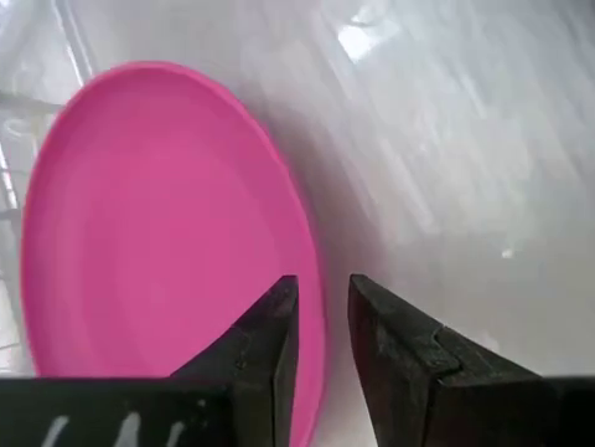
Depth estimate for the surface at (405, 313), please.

3 in.

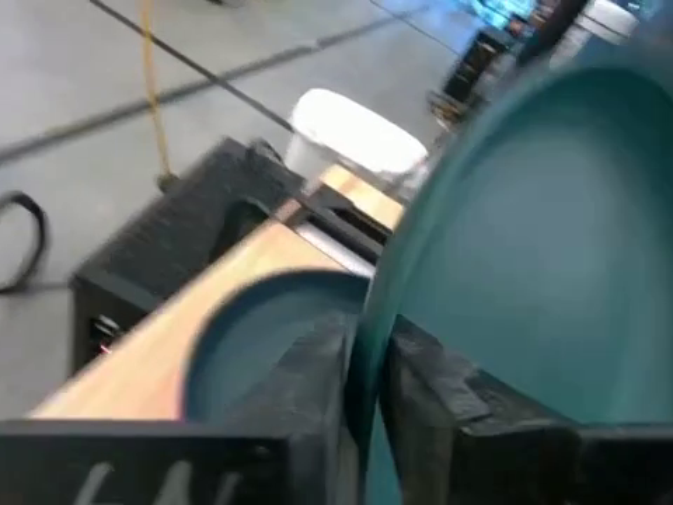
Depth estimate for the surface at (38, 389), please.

41 in.

